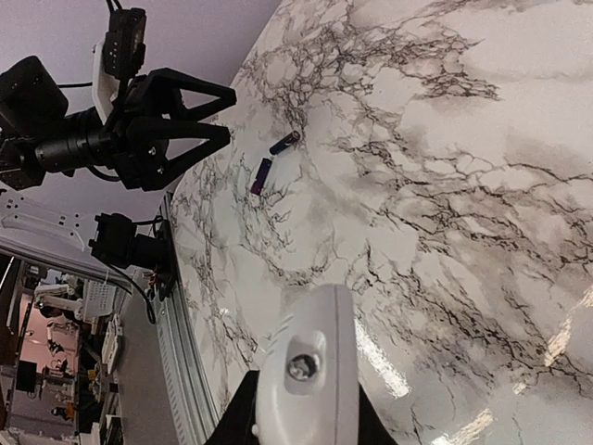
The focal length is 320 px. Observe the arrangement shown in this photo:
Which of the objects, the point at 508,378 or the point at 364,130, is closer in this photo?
the point at 508,378

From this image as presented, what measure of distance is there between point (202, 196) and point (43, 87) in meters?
0.340

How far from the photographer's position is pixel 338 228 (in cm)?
24.7

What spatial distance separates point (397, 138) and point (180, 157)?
0.566 ft

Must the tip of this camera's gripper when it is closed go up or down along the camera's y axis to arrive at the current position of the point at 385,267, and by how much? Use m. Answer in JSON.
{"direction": "up", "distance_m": 0.020}

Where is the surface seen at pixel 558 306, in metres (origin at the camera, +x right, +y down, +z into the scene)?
(0.127, 0.041, 0.109)

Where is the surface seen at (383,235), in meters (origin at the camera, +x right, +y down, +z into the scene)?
(0.064, 0.010, 0.210)

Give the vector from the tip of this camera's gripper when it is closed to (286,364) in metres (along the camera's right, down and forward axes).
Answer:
(-0.003, -0.025, -0.039)

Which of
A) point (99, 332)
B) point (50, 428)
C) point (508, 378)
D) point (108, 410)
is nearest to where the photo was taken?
point (508, 378)

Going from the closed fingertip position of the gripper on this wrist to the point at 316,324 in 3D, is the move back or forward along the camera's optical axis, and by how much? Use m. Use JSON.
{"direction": "back", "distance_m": 0.034}

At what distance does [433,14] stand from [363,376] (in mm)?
295

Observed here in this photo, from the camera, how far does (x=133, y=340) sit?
66.0 centimetres

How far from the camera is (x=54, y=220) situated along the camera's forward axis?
1.429ft

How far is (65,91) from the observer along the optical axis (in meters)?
0.531

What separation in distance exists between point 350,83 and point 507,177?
188 millimetres

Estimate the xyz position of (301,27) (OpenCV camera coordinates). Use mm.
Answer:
(19, -293, 427)

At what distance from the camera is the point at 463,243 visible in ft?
0.531

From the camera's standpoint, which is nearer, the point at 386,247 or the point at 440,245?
the point at 440,245

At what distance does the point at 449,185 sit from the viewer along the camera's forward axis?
17.9 cm

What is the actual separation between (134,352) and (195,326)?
1.155 feet

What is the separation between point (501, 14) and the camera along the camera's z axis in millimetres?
165

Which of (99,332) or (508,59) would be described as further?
(99,332)

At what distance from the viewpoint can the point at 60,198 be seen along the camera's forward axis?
654 millimetres

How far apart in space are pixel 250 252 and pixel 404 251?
188 millimetres

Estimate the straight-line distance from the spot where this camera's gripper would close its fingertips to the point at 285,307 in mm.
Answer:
176

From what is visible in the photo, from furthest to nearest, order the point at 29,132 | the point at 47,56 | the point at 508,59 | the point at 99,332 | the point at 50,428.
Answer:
the point at 50,428
the point at 99,332
the point at 47,56
the point at 29,132
the point at 508,59

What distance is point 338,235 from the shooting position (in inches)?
9.64
